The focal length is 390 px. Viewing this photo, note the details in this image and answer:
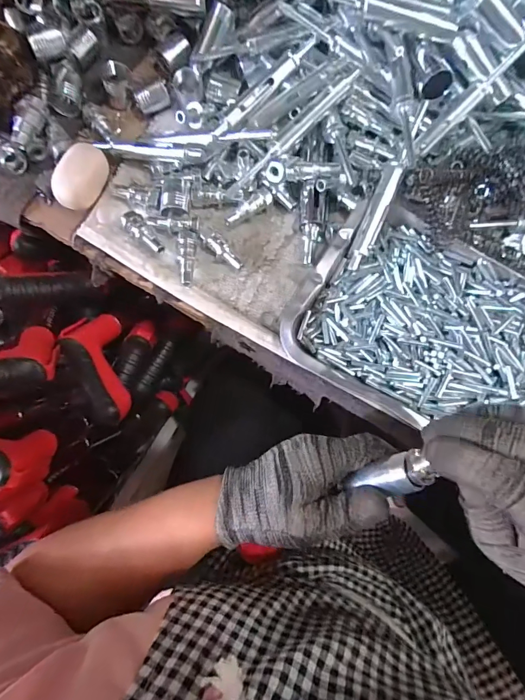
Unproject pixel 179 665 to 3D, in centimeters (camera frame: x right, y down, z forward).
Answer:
(-4.4, 16.8, 20.9)

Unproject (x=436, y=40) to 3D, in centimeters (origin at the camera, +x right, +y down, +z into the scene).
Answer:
(15.6, -27.7, 35.0)

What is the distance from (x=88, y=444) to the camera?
0.51 metres

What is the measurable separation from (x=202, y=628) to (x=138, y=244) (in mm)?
322

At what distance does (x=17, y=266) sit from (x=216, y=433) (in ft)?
1.10

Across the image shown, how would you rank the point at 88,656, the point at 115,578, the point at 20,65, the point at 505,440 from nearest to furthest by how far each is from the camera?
the point at 505,440
the point at 88,656
the point at 115,578
the point at 20,65

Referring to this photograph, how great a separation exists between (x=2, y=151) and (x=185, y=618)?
0.44 meters

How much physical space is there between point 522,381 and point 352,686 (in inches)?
10.27

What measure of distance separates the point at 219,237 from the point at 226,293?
0.05m

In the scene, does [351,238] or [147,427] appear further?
[147,427]

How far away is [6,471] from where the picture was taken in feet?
1.13

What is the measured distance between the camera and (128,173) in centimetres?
40.7

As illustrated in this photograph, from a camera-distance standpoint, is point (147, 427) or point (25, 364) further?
point (147, 427)

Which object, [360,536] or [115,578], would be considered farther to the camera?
[360,536]

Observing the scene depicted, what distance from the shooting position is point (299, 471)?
0.880 ft

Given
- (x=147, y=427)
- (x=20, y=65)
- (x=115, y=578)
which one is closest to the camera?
(x=115, y=578)

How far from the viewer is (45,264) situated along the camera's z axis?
473 mm

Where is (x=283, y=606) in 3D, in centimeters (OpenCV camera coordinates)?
(1.5, 18.5, 28.2)

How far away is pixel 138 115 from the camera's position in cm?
43.0

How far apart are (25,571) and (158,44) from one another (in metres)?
0.53

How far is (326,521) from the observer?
25.8 cm

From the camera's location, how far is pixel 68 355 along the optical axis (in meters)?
0.41

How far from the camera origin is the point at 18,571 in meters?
0.30
